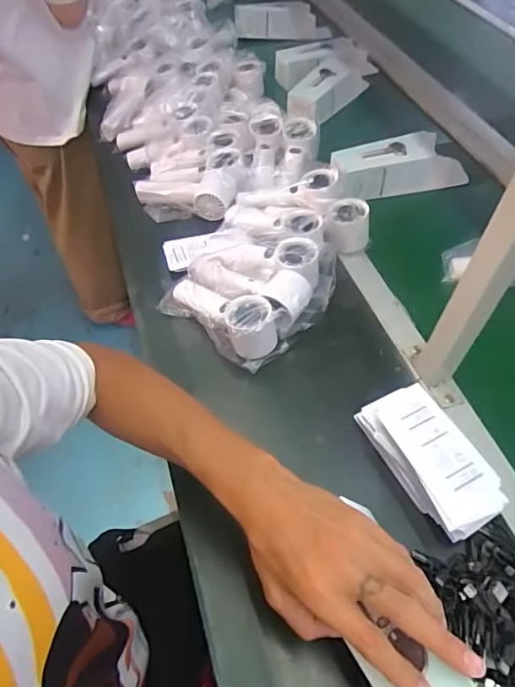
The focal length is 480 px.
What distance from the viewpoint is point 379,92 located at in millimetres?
1100

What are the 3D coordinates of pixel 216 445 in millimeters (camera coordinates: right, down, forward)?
(-33, 82, 386)

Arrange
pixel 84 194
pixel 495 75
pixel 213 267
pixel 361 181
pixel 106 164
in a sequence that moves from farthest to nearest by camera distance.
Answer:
pixel 495 75 > pixel 84 194 > pixel 106 164 > pixel 361 181 > pixel 213 267

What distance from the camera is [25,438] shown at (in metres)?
0.342

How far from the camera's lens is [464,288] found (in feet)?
1.572

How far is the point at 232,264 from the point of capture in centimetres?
62.4

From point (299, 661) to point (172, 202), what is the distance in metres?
0.637

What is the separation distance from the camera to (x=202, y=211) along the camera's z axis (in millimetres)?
740

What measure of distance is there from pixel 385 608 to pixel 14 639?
20.2cm

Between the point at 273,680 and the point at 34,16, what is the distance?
1.062 m

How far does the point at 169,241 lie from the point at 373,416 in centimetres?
40.4

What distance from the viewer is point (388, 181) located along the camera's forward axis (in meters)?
0.800

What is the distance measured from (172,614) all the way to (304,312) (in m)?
0.512

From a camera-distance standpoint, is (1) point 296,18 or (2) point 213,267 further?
(1) point 296,18

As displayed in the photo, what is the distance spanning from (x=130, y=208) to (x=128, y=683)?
65.1cm

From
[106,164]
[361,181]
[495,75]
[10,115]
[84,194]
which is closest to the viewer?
[361,181]

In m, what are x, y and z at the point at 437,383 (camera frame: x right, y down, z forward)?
(0.213, 0.047, 0.569)

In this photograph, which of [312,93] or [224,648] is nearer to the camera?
[224,648]

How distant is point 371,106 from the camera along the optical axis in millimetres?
1102

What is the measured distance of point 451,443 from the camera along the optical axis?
0.463m

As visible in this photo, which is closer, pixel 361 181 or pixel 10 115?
pixel 361 181

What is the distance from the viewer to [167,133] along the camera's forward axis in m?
0.862

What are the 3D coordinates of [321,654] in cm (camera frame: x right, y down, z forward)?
(5.8, 28.4, 44.0)
